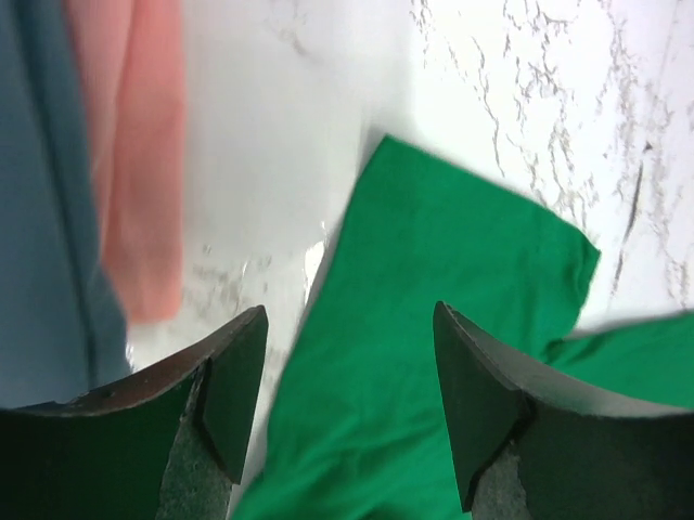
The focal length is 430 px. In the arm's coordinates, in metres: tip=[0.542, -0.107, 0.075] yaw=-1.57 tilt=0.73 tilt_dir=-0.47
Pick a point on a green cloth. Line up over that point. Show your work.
Green cloth: pixel (432, 233)
Going straight down, the gripper lands at: (305, 275)
Offset right in the image ≈ 0.067 m
Offset up in the image ≈ 0.016 m
Image right, in the arm's axes = (cos(yaw), sin(yaw)) = (cos(-1.57), sin(-1.57)) = (0.001, -1.000)
Image up, in the arm's axes = (-sin(yaw), cos(yaw)) = (1.000, 0.001)
Move = offset right × image right + offset up × image up = 0.067 × (0.001, -1.000) + 0.016 × (1.000, 0.001) = (0.016, -0.067) m
Target = tip + move = (0.542, -0.107) + (0.016, -0.067) = (0.558, -0.174) m
Distance to move = √(0.016² + (-0.067)²) = 0.069 m
Lined up already (within 0.02 m)? 0.069 ≥ 0.02, so no
